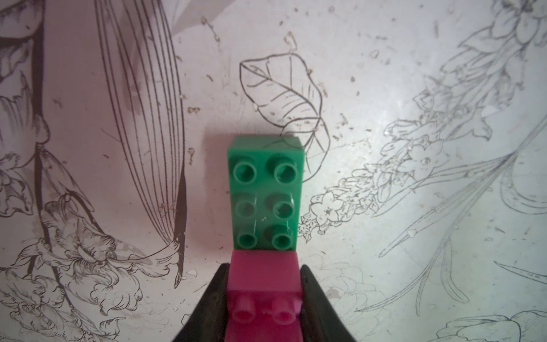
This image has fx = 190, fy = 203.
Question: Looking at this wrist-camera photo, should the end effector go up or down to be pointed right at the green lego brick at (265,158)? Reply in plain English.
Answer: The gripper should go up.

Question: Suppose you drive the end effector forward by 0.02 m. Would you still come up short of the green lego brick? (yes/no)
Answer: No.

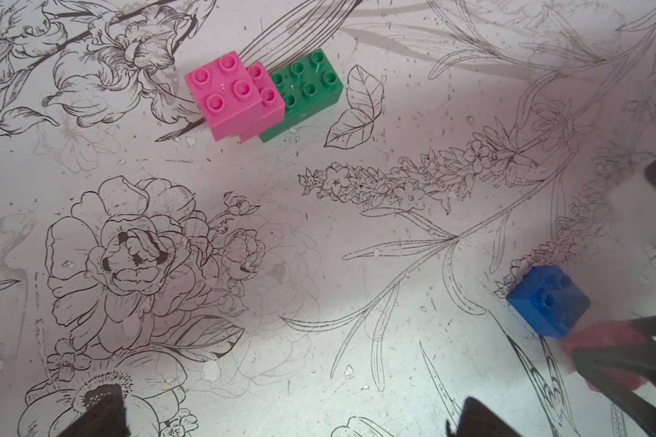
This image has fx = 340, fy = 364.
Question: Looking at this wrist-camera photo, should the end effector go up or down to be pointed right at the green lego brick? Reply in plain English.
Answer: The gripper should go up.

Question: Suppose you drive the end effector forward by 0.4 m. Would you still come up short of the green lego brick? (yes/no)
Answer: No.

